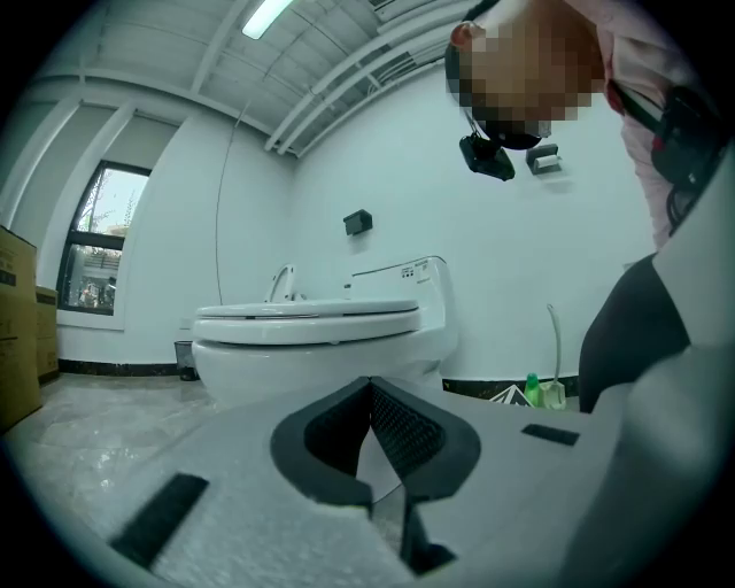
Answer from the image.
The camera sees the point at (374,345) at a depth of 22.7 centimetres.
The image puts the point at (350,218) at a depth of 111.2 centimetres.
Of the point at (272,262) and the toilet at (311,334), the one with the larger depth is the point at (272,262).
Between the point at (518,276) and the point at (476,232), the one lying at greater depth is the point at (476,232).
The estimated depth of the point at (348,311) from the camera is 20.6 centimetres.
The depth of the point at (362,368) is 21.1 centimetres.
